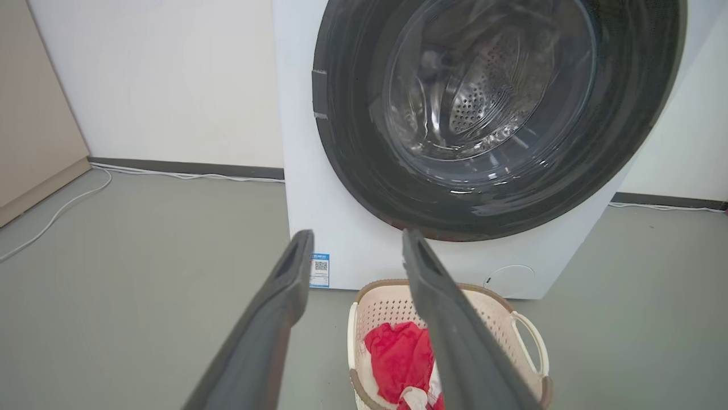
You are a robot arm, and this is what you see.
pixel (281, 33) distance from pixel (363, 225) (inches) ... 14.1
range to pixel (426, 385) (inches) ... 19.0
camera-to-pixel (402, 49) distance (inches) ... 16.5
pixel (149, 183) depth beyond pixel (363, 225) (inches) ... 20.8
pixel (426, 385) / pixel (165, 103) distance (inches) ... 53.6
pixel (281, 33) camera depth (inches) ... 16.0
